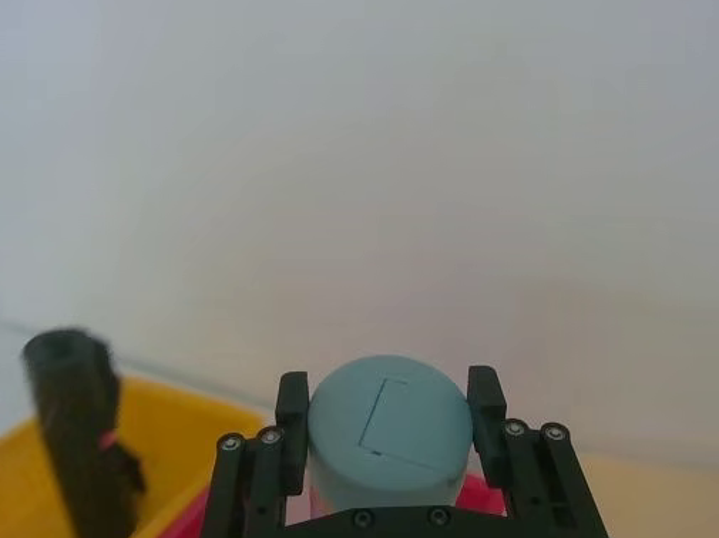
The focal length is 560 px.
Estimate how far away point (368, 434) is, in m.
0.158
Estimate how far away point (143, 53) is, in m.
0.454
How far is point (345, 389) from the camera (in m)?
0.170
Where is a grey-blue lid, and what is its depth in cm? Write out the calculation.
Location: (390, 422)
Endpoints: (309, 435), (469, 427)
Apparent size = sqrt((469 - 309)^2 + (435 - 427)^2) = 160 px
True size: about 4.6 cm
Depth = focal length * true size / apparent size = 560 * 4.6 / 160 = 16.1 cm
